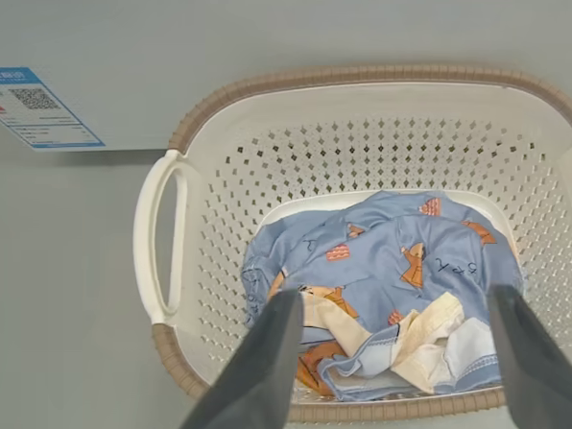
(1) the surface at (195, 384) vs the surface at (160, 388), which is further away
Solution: surface at (160, 388)
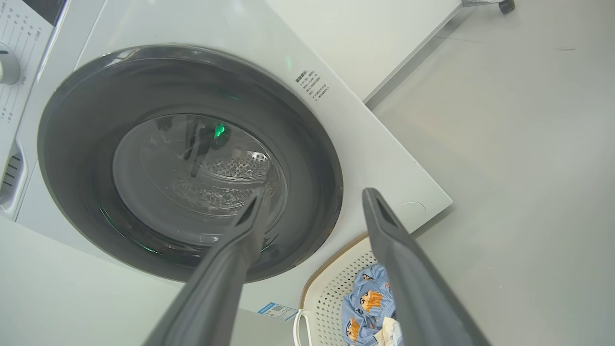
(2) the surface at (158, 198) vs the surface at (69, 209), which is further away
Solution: surface at (158, 198)
